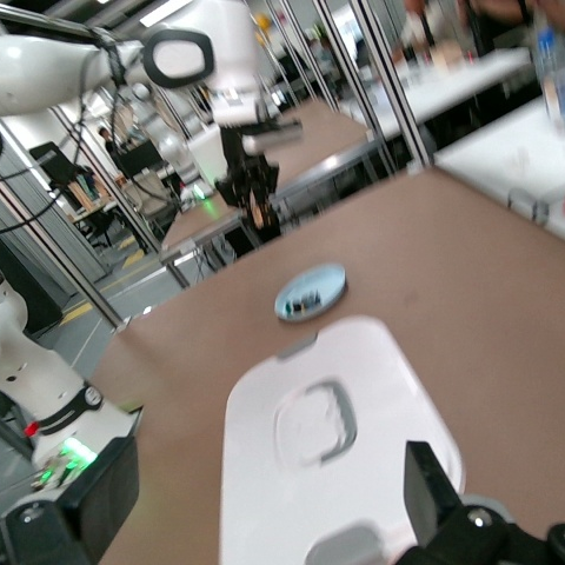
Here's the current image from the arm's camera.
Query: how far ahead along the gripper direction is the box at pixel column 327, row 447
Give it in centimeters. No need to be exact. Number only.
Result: 29
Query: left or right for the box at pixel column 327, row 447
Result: right
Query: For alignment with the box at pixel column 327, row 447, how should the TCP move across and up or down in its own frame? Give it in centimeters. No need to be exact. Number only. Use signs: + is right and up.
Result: (4, -14)
